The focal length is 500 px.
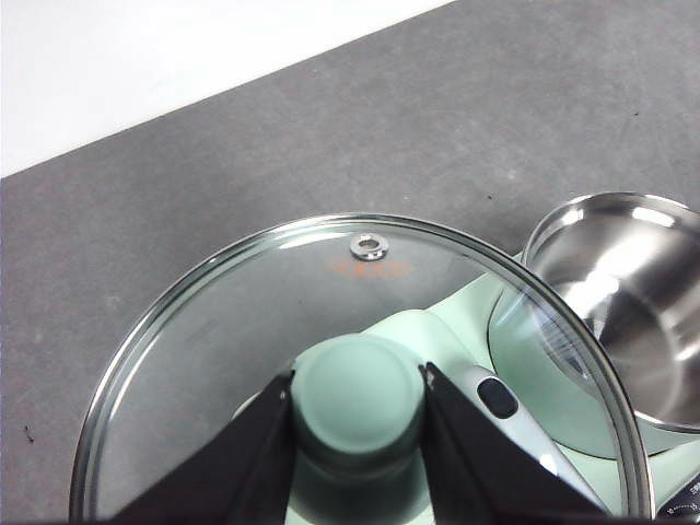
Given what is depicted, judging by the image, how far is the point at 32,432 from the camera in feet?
1.257

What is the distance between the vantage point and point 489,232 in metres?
0.489

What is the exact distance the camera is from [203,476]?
0.251ft

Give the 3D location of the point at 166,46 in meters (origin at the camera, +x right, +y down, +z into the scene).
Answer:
(-0.192, -0.218, 0.502)

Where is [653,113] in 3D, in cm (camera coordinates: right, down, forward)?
(34.2, -17.4, 57.9)

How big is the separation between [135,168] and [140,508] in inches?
20.31

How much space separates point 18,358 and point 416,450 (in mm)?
429

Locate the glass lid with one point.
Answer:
(209, 329)

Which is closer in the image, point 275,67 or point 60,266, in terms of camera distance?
point 60,266

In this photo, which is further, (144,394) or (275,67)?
(275,67)

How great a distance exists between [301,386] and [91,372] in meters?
0.374

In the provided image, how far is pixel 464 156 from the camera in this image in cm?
54.0

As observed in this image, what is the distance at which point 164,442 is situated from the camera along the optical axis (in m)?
0.141

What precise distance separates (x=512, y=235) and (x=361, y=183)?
161 mm

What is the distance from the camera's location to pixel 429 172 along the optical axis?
1.732ft

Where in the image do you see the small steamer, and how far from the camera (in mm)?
(618, 296), 371 mm

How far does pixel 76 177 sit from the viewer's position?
0.517 m

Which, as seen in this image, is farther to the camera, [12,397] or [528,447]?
[12,397]

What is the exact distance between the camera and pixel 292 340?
0.167 meters
